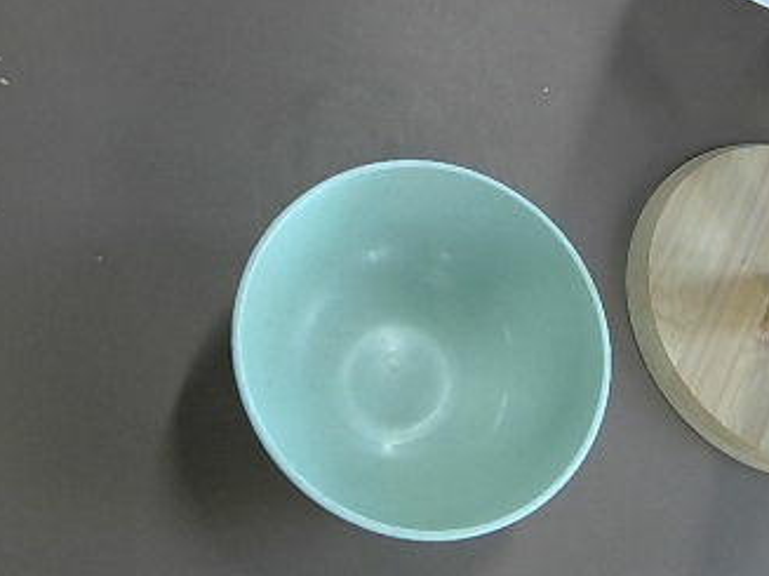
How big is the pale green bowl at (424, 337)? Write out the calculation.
Physical span ~ 13.3 cm
Edges: (422, 161), (422, 539)
Span in the image = 539 - 161 = 378 px
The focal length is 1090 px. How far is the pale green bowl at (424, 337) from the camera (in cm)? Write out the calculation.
Depth = focal length * physical span / span in the image = 1090 * 13.3 / 378 = 38.4 cm
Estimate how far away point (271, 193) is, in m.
0.44
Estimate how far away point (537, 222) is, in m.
0.40
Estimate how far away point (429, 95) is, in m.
0.47
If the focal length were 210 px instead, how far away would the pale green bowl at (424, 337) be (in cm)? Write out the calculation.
Depth = focal length * physical span / span in the image = 210 * 13.3 / 378 = 7.4 cm
